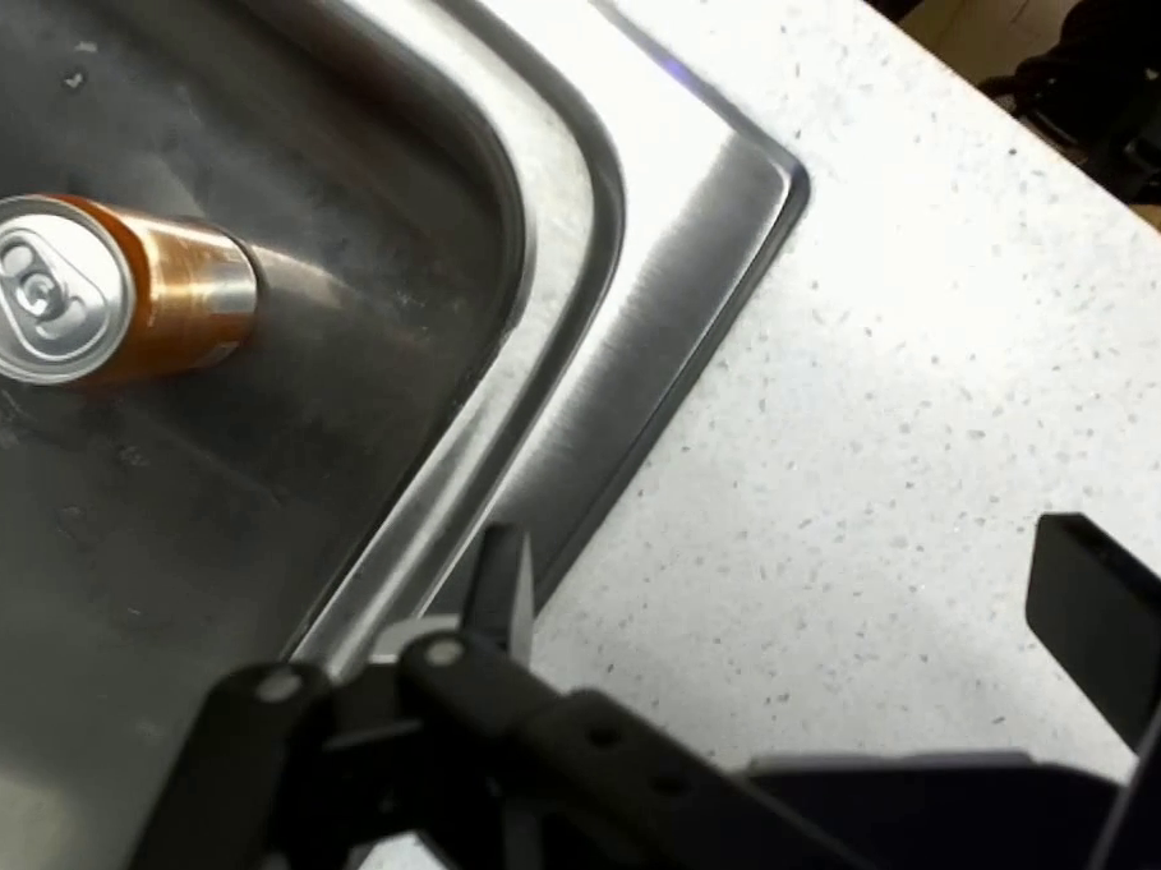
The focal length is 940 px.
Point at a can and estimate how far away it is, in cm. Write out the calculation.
Pixel: (101, 295)
Opposite edges: (100, 205), (100, 381)
Size in pixels = 381 - 205 = 176 px
Actual size: about 5.1 cm
Distance from the camera = focal length * actual size / size in pixels = 940 * 5.1 / 176 = 27.2 cm
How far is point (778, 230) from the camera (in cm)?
25.8
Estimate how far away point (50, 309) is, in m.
0.271
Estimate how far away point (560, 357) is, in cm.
25.6
